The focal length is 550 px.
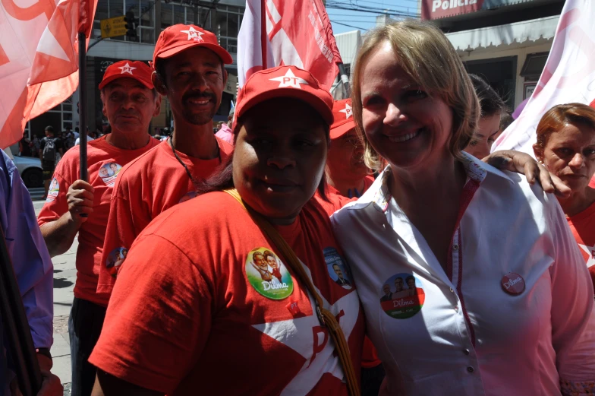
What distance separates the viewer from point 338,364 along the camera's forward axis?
163 centimetres

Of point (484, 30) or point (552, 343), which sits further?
point (484, 30)

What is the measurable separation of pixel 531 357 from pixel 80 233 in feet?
8.57

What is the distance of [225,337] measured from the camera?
146 cm

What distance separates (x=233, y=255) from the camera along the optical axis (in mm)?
1502

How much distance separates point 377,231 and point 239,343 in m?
0.77

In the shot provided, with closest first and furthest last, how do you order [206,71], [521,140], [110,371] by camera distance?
1. [110,371]
2. [206,71]
3. [521,140]

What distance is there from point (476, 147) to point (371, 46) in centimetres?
239

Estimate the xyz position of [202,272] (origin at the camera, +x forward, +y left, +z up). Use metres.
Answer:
(1.44, 0.25, -0.19)

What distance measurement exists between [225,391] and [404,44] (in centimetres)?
126

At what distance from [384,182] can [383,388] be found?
0.78m

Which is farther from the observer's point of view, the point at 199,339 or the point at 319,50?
the point at 319,50

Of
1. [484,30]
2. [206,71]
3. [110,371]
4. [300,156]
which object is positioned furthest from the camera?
[484,30]

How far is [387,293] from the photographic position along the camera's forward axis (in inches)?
73.9

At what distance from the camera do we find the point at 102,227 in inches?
127

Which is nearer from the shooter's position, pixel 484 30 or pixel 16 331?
pixel 16 331

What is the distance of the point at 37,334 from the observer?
2064 mm

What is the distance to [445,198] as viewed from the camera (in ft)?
6.79

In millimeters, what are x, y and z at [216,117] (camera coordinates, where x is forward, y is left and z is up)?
(31156, 4573, 4551)

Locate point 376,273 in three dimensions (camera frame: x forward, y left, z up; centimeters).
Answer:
(192, -27, -26)

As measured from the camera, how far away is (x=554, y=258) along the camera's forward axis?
1.88 metres

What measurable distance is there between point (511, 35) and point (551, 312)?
945cm

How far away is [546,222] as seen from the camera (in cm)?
189
